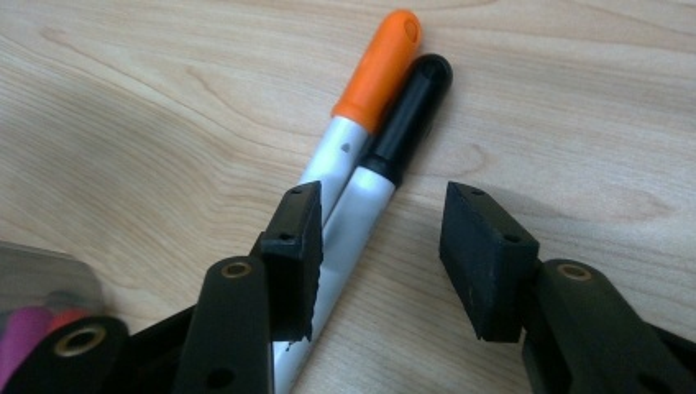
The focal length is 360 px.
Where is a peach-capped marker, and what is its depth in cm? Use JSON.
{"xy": [366, 99], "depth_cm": 12.0}
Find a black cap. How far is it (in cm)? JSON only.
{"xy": [409, 119], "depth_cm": 11.7}
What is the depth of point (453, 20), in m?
0.137
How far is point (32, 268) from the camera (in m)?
0.135
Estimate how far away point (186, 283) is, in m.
0.139
